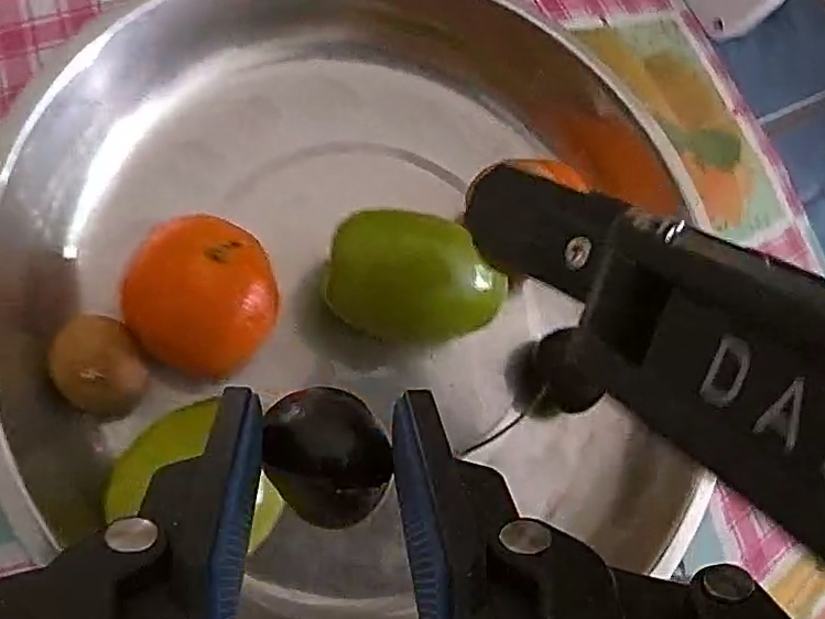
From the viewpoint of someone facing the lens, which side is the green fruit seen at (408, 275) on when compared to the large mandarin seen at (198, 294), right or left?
left
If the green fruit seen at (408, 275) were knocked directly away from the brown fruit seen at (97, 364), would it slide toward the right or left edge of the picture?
right
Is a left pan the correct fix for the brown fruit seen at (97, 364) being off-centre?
yes
